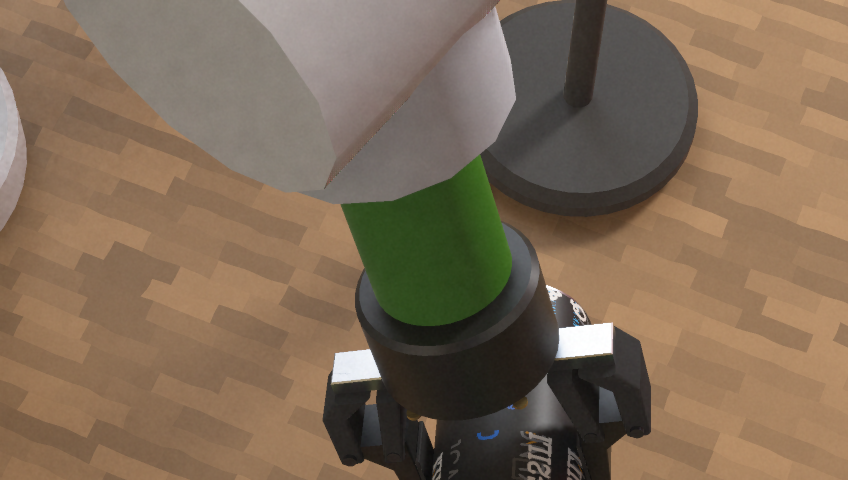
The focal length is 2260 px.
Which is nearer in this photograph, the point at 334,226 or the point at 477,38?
the point at 477,38

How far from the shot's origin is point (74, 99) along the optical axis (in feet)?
3.410

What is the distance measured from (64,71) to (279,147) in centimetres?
48.2

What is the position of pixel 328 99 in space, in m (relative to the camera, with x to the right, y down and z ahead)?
(-0.023, -0.034, 0.550)

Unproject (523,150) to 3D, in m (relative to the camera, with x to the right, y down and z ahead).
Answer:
(0.045, -0.040, 1.010)

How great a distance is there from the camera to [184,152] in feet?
3.371

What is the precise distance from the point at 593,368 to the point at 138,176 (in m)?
0.365

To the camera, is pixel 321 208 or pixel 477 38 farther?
pixel 321 208

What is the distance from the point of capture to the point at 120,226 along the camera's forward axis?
1.009 metres

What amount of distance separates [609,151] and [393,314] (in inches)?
13.52

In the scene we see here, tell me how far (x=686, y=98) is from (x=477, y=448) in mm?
329

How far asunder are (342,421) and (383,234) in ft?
0.331

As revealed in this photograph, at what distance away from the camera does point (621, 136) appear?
3.328 ft

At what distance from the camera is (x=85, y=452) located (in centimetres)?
95.9

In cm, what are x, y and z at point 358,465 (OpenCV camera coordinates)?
(-2.8, 9.6, 95.9)

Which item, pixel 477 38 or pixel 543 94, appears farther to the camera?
pixel 543 94

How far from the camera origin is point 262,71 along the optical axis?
55.6 centimetres

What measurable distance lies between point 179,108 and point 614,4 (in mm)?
489

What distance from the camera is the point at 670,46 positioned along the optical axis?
1.039 m

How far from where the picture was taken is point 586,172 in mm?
1006

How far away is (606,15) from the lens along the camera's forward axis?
3.426 feet
